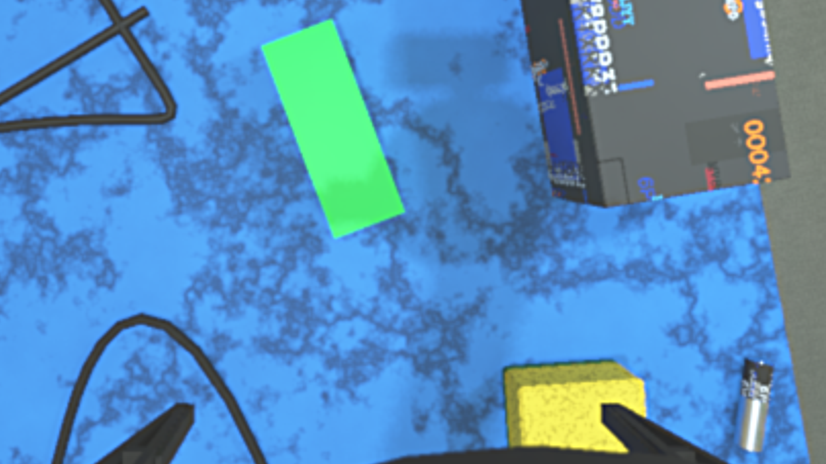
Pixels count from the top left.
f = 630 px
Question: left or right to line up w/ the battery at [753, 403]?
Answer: From what I can see, right.

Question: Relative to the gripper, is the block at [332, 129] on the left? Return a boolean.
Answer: true

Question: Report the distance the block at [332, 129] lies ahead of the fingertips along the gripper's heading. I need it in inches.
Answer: 7.7 in ahead.

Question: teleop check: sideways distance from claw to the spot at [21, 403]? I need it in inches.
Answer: Estimate: 8.0 in left.

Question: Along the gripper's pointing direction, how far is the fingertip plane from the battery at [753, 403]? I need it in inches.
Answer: 8.8 in along the approach axis.

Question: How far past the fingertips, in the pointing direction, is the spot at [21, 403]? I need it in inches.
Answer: I'd say 9.0 in.

